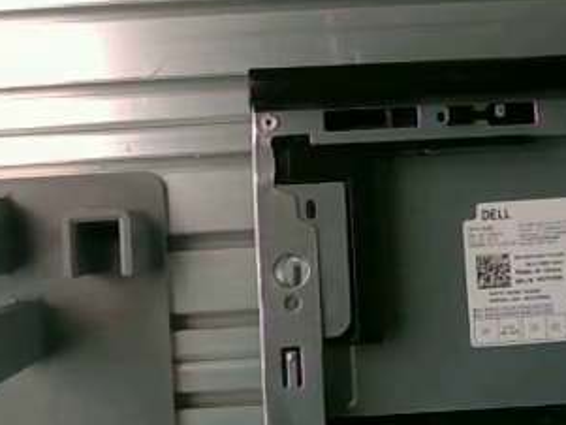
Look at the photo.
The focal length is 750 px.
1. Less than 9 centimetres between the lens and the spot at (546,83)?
nope
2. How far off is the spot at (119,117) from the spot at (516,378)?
24.0 centimetres
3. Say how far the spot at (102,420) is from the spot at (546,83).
26.9 centimetres
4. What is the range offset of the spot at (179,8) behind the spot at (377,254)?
16.0 centimetres
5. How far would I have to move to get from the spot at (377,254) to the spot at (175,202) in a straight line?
18.0 centimetres
